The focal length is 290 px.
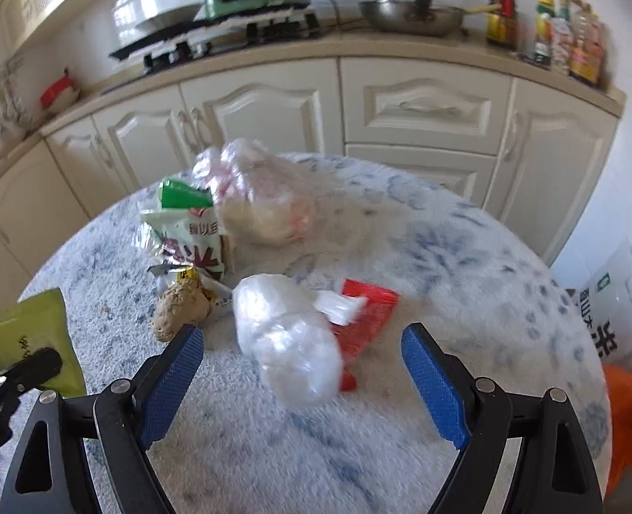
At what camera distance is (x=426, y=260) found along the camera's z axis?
18.9 cm

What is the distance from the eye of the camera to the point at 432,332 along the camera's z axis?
0.508 ft

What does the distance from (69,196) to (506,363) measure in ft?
4.776

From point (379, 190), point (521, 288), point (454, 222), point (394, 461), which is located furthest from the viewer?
point (379, 190)

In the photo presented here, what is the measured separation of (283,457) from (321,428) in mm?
25

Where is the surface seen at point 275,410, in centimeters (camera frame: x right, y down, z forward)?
(-2.0, 8.1, 13.5)

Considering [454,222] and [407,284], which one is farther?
[454,222]

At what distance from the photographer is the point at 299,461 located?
0.115 meters

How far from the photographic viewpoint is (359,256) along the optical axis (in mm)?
198

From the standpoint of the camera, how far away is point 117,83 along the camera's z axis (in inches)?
28.02

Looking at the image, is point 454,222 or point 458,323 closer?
point 458,323

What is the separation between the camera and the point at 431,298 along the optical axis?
6.68 inches

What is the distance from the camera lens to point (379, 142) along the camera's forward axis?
2.080 ft

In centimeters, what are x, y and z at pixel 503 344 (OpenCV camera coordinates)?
(11.4, 5.4, 14.1)

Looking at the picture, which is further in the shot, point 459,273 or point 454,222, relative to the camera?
point 454,222

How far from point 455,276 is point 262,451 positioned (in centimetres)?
15.8

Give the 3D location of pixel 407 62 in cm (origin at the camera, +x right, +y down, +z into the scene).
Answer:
(19.6, -39.9, 47.3)

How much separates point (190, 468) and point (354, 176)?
26.0 cm

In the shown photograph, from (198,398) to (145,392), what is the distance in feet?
0.283

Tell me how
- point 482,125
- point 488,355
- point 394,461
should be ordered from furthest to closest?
1. point 482,125
2. point 488,355
3. point 394,461

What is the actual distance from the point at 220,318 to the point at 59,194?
1266 millimetres

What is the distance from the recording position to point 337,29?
64.8cm

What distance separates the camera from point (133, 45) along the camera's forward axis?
22.01 inches
